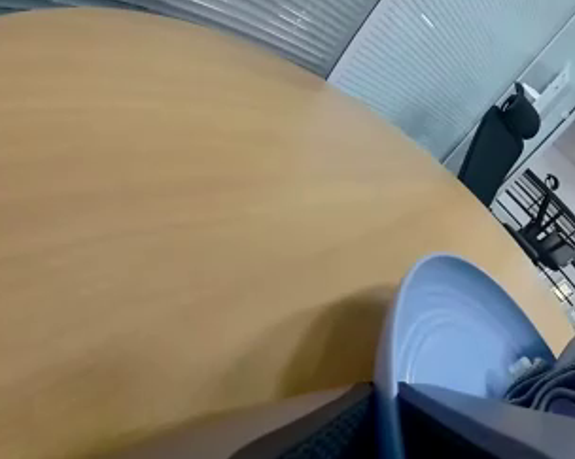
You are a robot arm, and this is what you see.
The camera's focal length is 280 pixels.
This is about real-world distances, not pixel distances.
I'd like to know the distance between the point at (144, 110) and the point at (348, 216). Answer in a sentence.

Between the point at (144, 110) and the point at (348, 216), the distance is 7.8 inches.

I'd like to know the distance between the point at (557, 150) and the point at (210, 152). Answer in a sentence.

Between the point at (557, 150) and the point at (210, 152), the distance is 245.3 inches.

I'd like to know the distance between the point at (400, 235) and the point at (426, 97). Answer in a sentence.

Between the point at (400, 235) and the point at (426, 97), the distance is 40.9 inches.

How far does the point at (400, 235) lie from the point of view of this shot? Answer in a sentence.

The point at (400, 235) sits 10.8 inches from the camera.

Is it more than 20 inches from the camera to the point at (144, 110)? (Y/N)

N.

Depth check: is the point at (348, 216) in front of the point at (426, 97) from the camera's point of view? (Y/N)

Y.

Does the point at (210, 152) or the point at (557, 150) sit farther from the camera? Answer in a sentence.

Depth comparison of the point at (210, 152) and the point at (557, 150): the farther is the point at (557, 150).

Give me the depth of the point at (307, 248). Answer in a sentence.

The z-distance from the camera to the point at (307, 248) is 7.8 inches.

